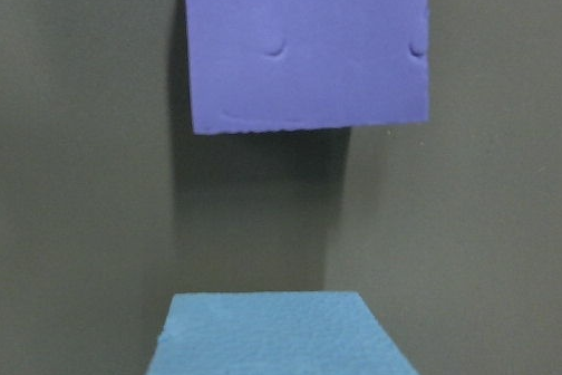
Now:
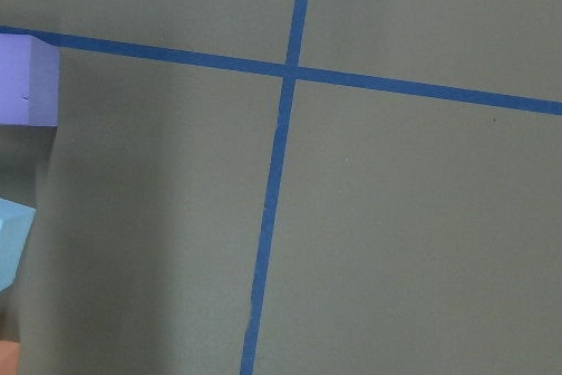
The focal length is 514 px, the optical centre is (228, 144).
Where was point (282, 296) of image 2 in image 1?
out of view
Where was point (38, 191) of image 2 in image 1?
[317, 239]
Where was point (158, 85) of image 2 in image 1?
[551, 2]
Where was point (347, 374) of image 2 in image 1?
out of view
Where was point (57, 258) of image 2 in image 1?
hidden
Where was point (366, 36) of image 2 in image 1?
out of view
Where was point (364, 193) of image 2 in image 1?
out of view
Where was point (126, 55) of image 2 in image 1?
out of view
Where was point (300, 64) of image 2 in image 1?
out of view
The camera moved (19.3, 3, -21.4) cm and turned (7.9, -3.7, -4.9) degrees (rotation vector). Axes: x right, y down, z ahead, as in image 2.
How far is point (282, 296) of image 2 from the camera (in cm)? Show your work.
In image 1: out of view, so can't triangulate
Depth by eye ≈ 40.8 cm
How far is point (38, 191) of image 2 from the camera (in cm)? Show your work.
In image 1: (317, 239)
Lens distortion: small
Corrected for the turn = (317, 239) rotated by (-7.9, 3.7, 4.9) degrees = (344, 326)
Parallax in x = 344 - 38 = 306 px
Pixels from centre = 344 - 228 = 116 px
Depth = (focal length · move right - pixels from centre · move ahead) / parallax = (514 · 19.3 - 116 · (-21.4)) / 306 = (9920.2 - (-2482.4)) / 306 = 12402.6 / 306 = 40.5 cm
